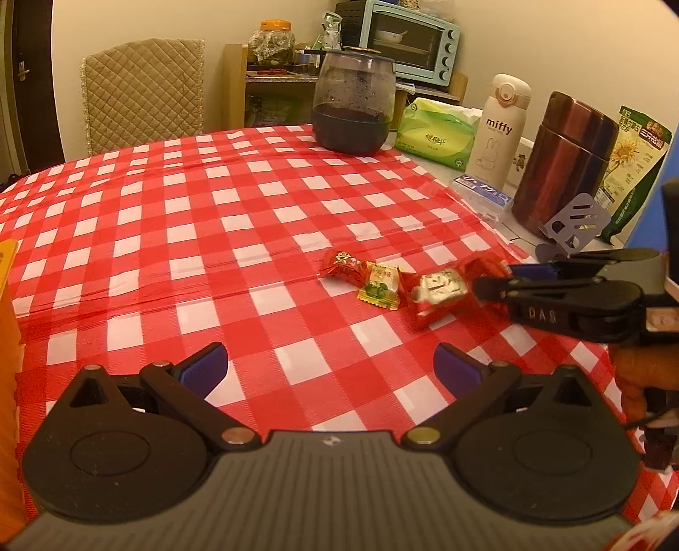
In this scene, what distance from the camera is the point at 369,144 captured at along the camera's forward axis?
461 millimetres

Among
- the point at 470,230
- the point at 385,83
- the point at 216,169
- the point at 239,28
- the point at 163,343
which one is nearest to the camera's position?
the point at 163,343

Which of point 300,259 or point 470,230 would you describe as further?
point 470,230

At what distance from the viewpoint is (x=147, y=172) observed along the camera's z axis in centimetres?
36.0

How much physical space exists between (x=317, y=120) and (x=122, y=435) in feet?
1.60

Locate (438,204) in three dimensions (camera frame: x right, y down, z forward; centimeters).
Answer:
(13.4, -7.8, 37.3)

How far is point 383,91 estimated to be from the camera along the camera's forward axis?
1.374 ft

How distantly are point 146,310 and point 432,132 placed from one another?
0.51m

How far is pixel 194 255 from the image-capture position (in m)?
0.25

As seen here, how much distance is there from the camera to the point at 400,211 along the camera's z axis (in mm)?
351

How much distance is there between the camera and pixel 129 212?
0.29 meters

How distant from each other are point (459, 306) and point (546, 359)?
0.304 ft

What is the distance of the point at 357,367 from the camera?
7.69 inches

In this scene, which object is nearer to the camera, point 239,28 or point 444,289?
point 444,289

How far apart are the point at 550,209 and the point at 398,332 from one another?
1.012 feet

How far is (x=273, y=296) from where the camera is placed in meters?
0.23

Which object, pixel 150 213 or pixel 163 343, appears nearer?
pixel 163 343

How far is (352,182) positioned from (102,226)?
30.4cm

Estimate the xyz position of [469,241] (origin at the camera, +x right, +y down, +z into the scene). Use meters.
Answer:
(0.151, -0.028, 0.320)

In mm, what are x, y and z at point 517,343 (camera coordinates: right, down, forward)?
(155, 63, 223)

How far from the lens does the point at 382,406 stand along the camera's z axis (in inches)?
6.93

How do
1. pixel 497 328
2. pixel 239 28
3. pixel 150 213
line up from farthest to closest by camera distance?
pixel 239 28, pixel 150 213, pixel 497 328

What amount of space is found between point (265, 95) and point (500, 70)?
962mm
